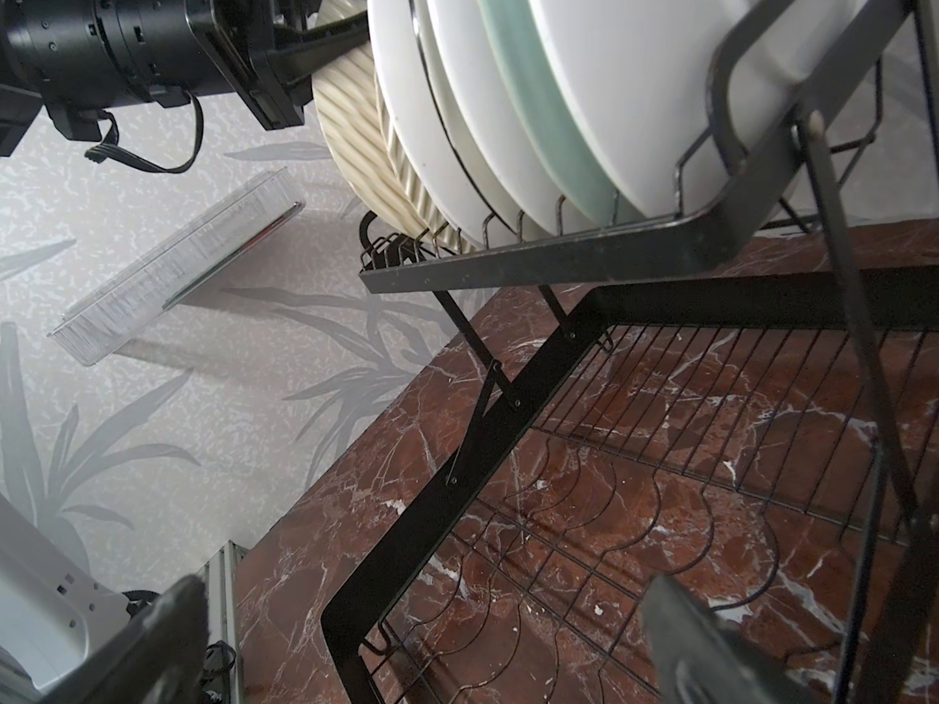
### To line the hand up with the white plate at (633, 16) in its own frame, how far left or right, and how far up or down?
right: 54 mm, up: 108 mm

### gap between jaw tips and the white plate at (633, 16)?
143 mm

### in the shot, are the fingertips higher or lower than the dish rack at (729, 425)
lower

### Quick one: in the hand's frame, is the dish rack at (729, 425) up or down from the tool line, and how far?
down: 119 mm

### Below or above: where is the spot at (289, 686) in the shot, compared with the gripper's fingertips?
below

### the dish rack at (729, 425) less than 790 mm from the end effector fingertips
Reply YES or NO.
YES

